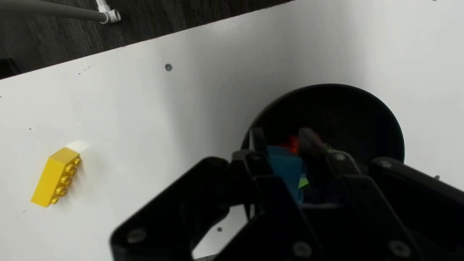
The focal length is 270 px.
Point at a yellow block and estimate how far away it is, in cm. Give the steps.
Pixel: (63, 161)
Opposite edges: (44, 206), (68, 148)
Size in pixels = √((68 - 44)² + (206 - 148)²) = 63 px
True size ≈ 7.1 cm
Distance from the camera = focal length × true size / size in pixels = 270 × 7.1 / 63 = 30.4 cm
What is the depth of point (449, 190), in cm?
10.2
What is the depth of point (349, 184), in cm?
9.8
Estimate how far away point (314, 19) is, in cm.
28.9
